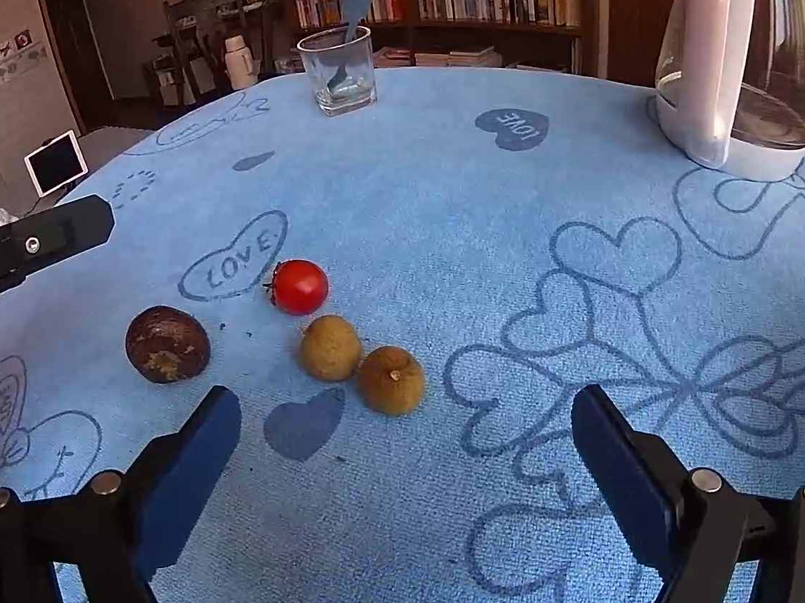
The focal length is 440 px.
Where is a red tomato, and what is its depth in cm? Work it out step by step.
Location: (301, 287)
Edges: (271, 277), (327, 297)
Size in pixels = √((327 - 271)² + (297 - 277)²) = 59 px
True size ≈ 2.9 cm
Depth = focal length × true size / size in pixels = 440 × 2.9 / 59 = 21.6 cm
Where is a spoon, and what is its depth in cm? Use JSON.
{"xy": [336, 77], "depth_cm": 39.1}
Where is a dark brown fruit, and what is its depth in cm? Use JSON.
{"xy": [166, 343], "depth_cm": 17.4}
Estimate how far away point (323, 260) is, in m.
0.243
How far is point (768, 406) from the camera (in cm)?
13.3
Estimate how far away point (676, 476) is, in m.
0.064
